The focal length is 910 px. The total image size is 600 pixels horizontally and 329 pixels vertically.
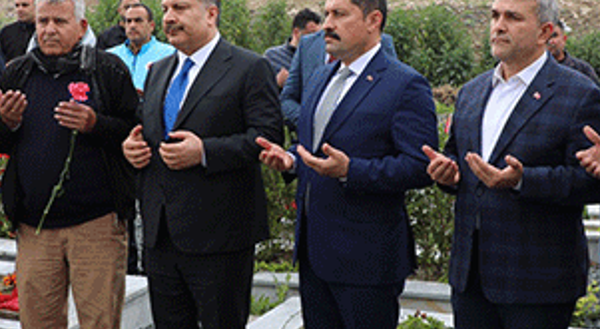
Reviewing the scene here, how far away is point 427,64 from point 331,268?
652 inches

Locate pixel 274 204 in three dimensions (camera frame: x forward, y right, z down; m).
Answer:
(7.37, -0.21, 0.33)

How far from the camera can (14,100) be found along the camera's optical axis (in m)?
4.29

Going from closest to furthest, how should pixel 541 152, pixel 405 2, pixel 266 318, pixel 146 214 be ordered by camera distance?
pixel 541 152 → pixel 146 214 → pixel 266 318 → pixel 405 2

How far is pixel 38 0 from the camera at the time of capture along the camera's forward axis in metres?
4.53

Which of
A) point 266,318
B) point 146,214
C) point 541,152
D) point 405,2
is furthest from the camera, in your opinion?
point 405,2

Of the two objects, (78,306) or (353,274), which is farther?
(78,306)

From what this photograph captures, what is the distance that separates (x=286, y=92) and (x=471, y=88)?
2.76 metres

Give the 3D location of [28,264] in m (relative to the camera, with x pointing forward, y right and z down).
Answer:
(4.52, -1.36, 0.50)

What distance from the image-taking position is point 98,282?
4.48 m

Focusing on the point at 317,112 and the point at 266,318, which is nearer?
the point at 317,112

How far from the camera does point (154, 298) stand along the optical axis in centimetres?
429

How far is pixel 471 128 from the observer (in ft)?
12.1

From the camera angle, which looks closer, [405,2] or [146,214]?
[146,214]

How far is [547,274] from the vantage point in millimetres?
3415

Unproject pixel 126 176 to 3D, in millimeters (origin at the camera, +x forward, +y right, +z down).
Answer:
(4583, -880, 61)

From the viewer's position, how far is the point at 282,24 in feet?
69.1

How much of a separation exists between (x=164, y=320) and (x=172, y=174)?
2.35ft

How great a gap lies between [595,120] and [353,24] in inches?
41.5

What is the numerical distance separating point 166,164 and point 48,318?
115 centimetres

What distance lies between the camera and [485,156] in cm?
360

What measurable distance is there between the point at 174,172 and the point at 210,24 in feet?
2.35

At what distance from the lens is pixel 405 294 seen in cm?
625
